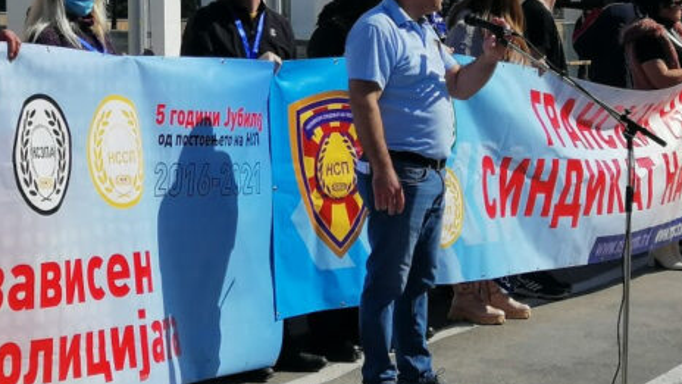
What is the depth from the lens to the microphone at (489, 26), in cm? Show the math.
Edges: (464, 16), (511, 42)
Actual size across the line of sight ≈ 21.6 cm
Size in the image = √((511 - 464)² + (42 - 16)²) = 54 px
Focal length ≈ 1610 px
Depth = focal length · actual size / size in the image = 1610 · 21.6 / 54 = 644.0 cm
